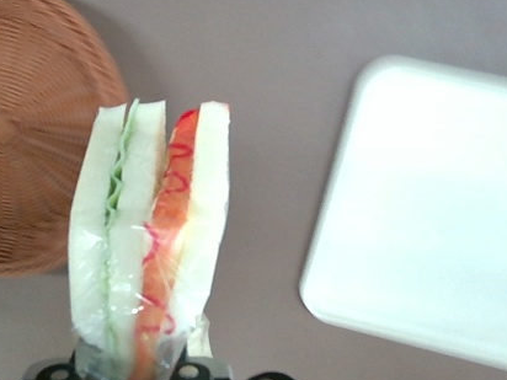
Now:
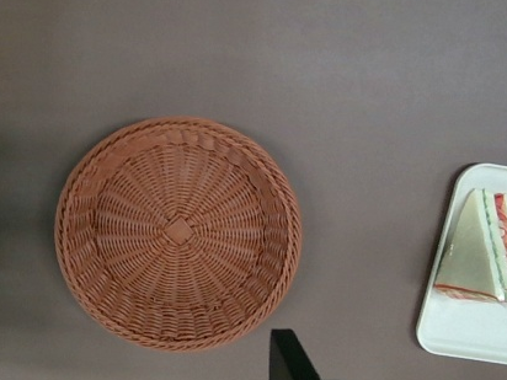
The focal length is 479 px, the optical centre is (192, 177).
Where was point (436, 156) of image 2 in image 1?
[333, 52]
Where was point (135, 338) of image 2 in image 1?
out of view
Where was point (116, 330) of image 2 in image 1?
out of view
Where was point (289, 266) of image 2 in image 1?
hidden
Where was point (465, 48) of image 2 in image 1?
out of view
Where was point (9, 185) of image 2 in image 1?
out of view
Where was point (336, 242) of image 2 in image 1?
hidden
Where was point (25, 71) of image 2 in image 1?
out of view
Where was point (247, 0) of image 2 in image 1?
out of view
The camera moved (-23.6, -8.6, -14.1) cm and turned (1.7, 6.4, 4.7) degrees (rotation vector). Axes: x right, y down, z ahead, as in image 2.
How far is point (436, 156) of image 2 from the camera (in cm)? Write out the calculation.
In image 1: (333, 52)
Lens distortion: small
With the camera's turn undone = (333, 52) rotated by (-1.7, -6.4, -4.7) degrees = (266, 61)
Shift in x = 266 - 436 = -170 px
Pixels from centre = 266 - 192 = 74 px
Depth = (focal length * move right - pixels from centre * move ahead) / shift = (479 * (-23.6) - 74 * (-14.1)) / (-170) = (-11304.4 - (-1043.4)) / (-170) = -10261 / (-170) = 60.4 cm
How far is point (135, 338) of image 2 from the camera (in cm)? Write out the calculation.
In image 1: out of view, so can't triangulate
Depth: about 59.6 cm
